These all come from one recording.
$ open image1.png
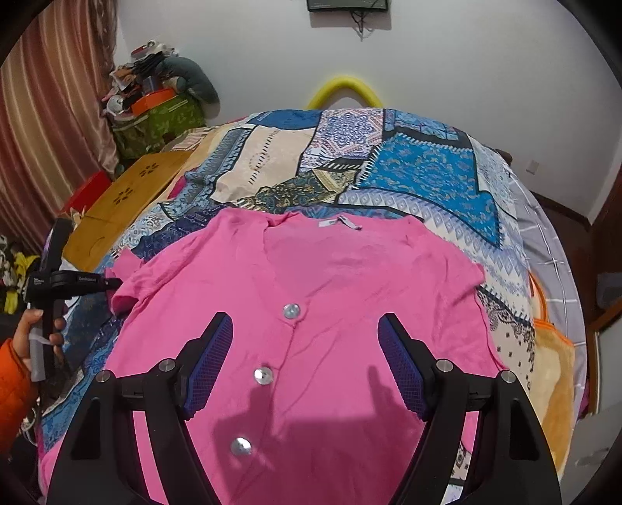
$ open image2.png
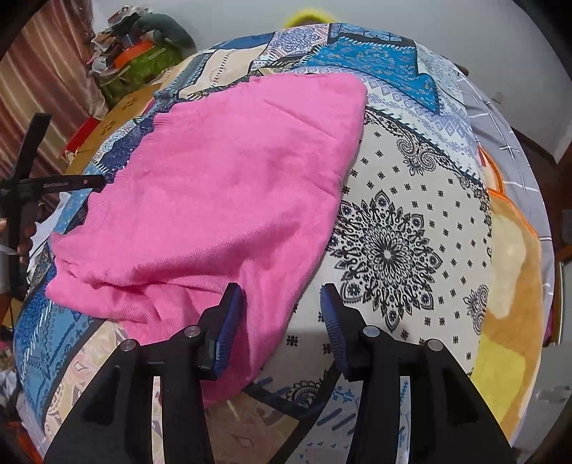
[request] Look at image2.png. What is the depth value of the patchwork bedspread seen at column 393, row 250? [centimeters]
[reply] Its depth is about 14.9 cm.
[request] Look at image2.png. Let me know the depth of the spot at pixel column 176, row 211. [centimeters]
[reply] 14.5 cm.
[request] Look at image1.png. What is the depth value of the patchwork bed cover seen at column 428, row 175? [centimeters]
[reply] I'd estimate 38.2 cm.
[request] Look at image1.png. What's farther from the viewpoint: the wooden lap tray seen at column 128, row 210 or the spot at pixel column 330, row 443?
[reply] It would be the wooden lap tray seen at column 128, row 210.
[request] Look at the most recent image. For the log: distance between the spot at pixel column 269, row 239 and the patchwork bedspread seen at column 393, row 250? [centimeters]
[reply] Around 9.3 cm, point to point.
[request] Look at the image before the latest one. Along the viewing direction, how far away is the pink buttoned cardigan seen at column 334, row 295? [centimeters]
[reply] Depth: 21.0 cm.
